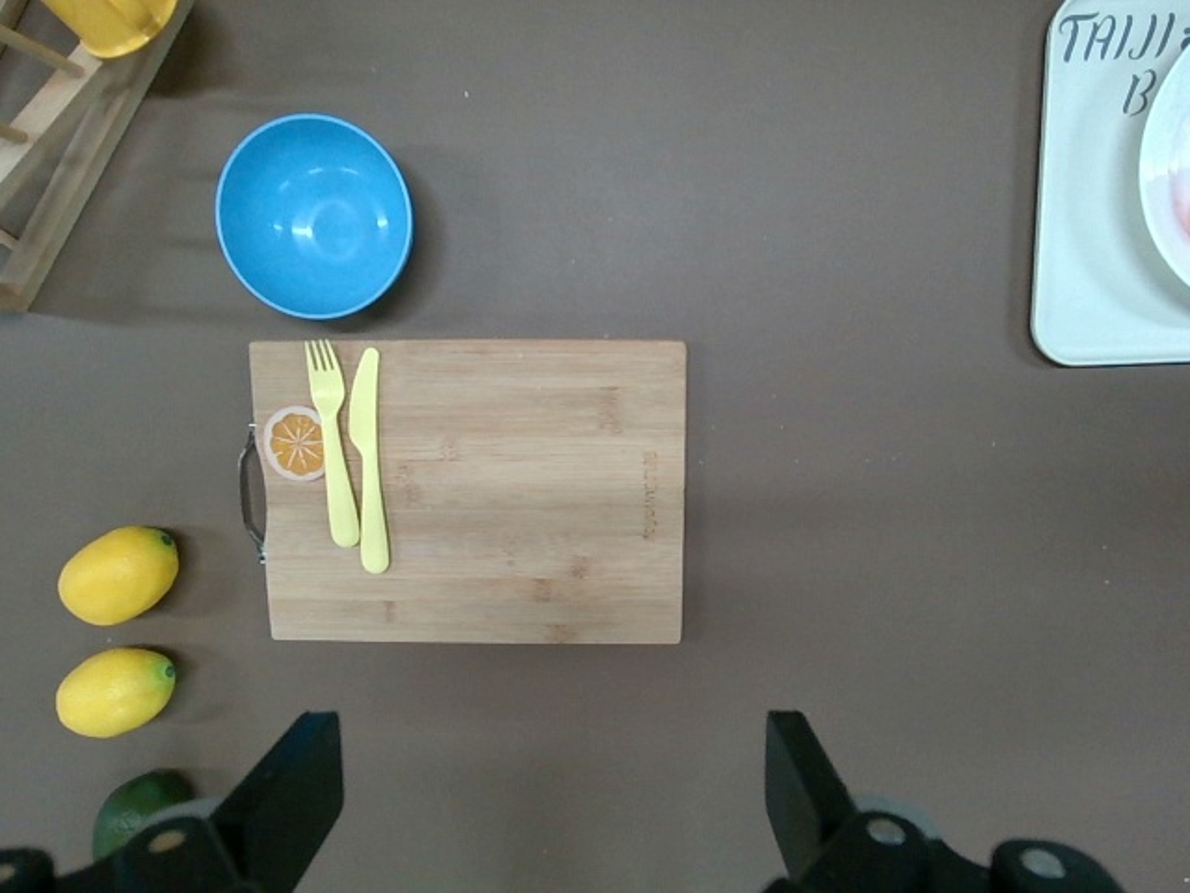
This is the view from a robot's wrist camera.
- What would you say the width of the orange at column 290, row 445 is (meters)?
= 0.047
- Find the distance between the orange at column 290, row 445 and the camera. I need it in meters.
= 0.552
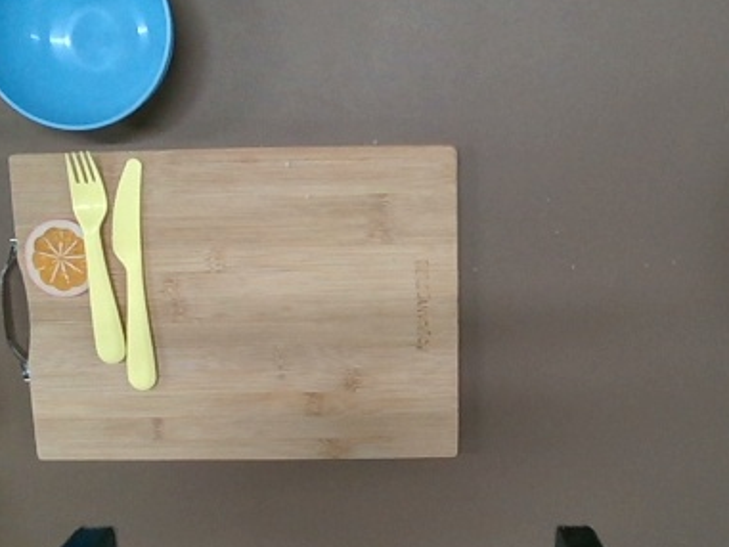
- Find the distance between the orange at column 54, row 259 and the camera. I need it in meters.
= 0.553
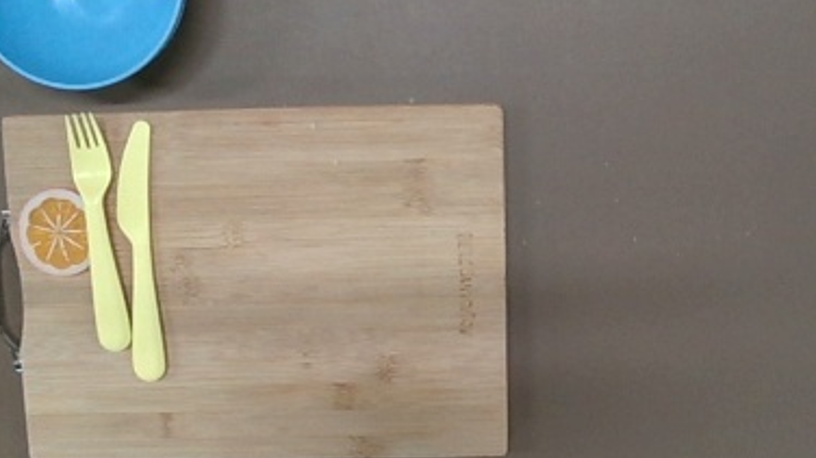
- Find the distance between the orange at column 53, row 242 and the camera. I need it in meters.
= 0.558
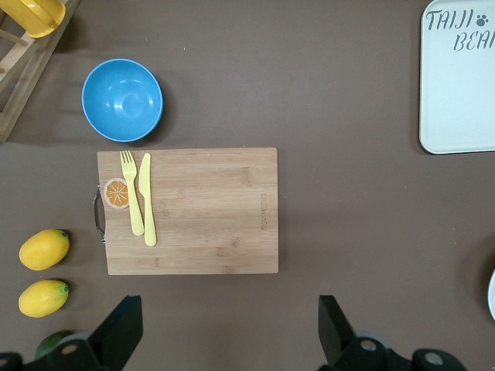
- Find the distance between the orange at column 116, row 196 and the camera. I need it in meters.
= 0.556
